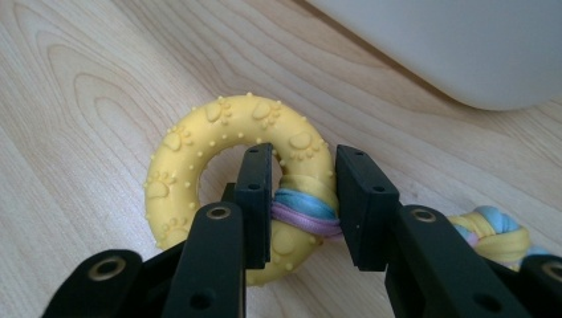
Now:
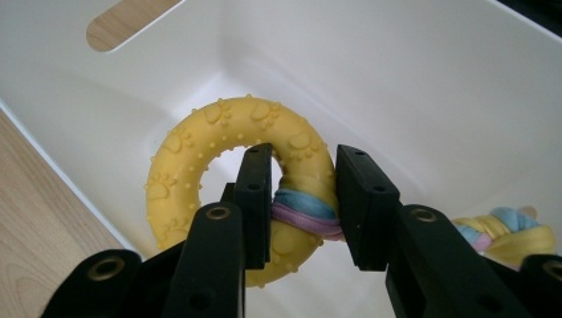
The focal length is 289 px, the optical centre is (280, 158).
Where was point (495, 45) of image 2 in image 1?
out of view
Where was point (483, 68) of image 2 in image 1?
out of view
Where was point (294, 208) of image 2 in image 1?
moved
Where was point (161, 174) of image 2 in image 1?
moved
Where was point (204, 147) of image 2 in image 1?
moved
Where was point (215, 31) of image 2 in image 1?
out of view
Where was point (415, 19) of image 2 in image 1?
out of view
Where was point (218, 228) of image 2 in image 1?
on the gripper
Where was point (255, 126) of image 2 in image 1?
moved
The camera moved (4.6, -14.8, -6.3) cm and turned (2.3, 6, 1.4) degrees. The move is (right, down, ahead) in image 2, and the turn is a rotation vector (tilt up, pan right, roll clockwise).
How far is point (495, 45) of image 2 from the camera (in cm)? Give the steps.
In image 1: out of view, so can't triangulate
Depth by eye ≈ 14.8 cm
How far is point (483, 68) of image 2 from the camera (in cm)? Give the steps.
In image 1: out of view, so can't triangulate
Depth by eye ≈ 15.9 cm
